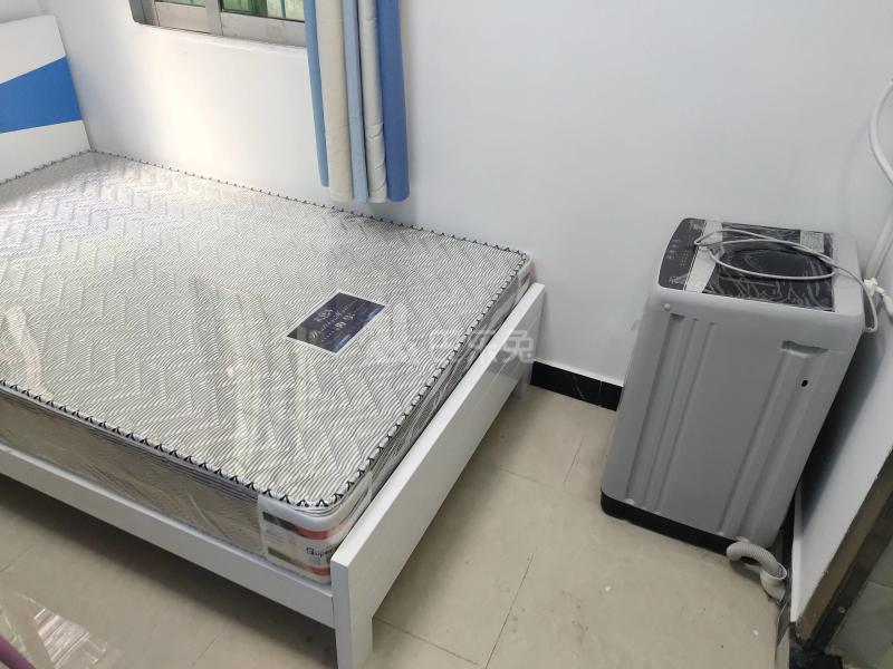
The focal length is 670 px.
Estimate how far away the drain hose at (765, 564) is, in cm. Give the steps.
Edge pixels: (730, 544), (785, 595)
Physical size ≈ 19.5 cm
Size in pixels = sqrt((785 - 730)^2 + (595 - 544)^2) = 75 px
Depth = focal length * physical size / size in pixels = 670 * 19.5 / 75 = 174.2 cm
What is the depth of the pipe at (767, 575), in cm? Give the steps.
Edge pixels: (729, 544), (785, 595)
Physical size ≈ 19.6 cm
Size in pixels = sqrt((785 - 729)^2 + (595 - 544)^2) = 76 px
Depth = focal length * physical size / size in pixels = 670 * 19.6 / 76 = 172.8 cm
